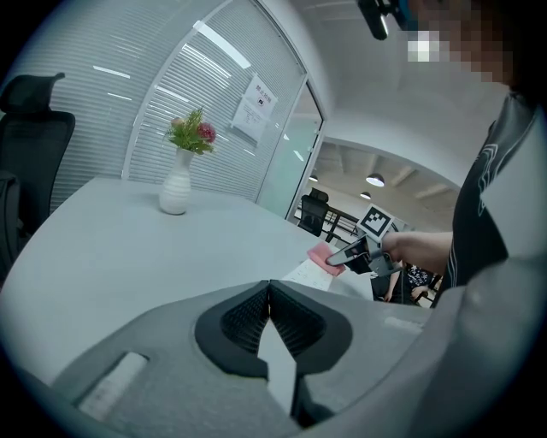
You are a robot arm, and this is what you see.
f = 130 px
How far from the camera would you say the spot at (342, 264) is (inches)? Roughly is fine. About 12 in.
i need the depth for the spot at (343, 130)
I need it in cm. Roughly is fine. 192 cm from the camera.
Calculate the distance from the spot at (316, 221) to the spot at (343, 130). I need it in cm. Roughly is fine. 174 cm or so.
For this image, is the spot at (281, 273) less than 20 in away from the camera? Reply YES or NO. YES.
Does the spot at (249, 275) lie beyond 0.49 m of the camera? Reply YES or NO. NO.
